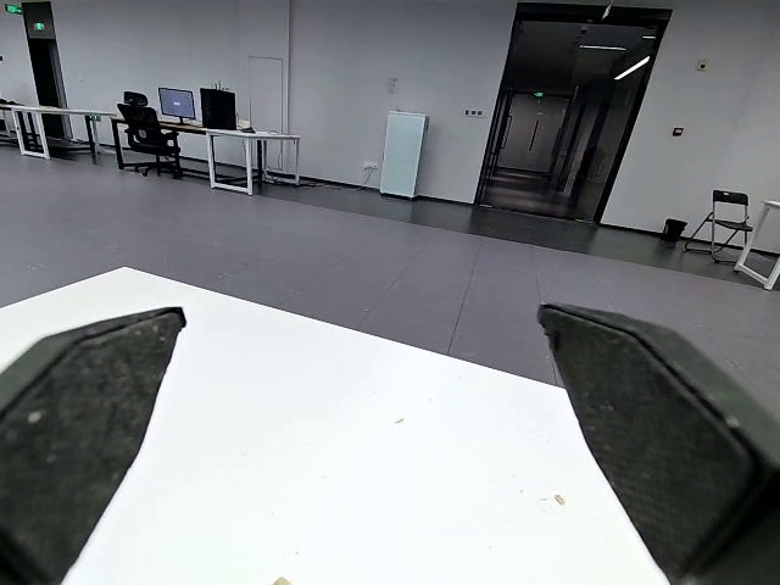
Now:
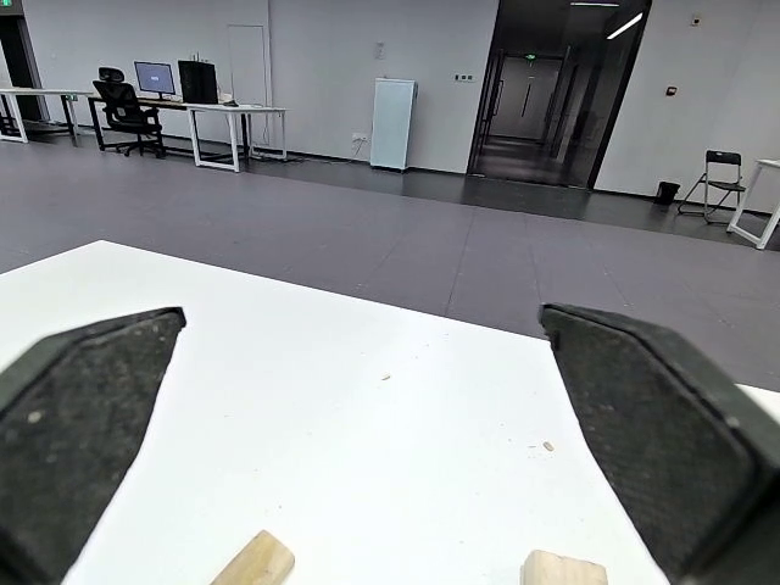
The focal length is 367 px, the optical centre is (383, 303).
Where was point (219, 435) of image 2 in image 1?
[234, 475]
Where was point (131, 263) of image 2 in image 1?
[150, 291]
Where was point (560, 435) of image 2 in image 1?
[570, 486]
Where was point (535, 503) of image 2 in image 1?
[546, 562]
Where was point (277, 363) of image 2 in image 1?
[290, 401]
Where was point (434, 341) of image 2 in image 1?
[444, 383]
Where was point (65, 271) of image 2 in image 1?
[86, 297]
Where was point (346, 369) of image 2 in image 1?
[358, 410]
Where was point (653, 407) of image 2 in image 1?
on the gripper
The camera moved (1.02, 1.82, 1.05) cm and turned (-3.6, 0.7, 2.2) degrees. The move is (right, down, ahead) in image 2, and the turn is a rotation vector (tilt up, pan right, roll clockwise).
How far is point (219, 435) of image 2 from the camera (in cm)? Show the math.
Match in image 1: (234, 475)
Lens distortion: small
Corrected for the turn = (234, 475) rotated by (3.6, -0.7, -2.2) degrees = (239, 454)
Parallax in x = 239 - 219 = 20 px
Pixels from centre = 239 - 383 = -144 px
Depth = (focal length * move right - pixels from centre * move ahead) / parallax = (367 * 1.02 - (-144) * 1.05) / 20 = (374.34 - (-151.2)) / 20 = 525.54 / 20 = 26.3 cm
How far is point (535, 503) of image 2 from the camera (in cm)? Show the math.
Match in image 1: (546, 562)
Lens distortion: small
Corrected for the turn = (546, 562) rotated by (3.6, -0.7, -2.2) degrees = (543, 522)
Parallax in y = 522 - 503 = 19 px
Pixels from centre = 522 - 303 = 219 px
Depth = (focal length * move down - pixels from centre * move ahead) / parallax = (367 * 1.82 - 219 * 1.05) / 19 = (667.94 - 229.95) / 19 = 437.99 / 19 = 23.1 cm
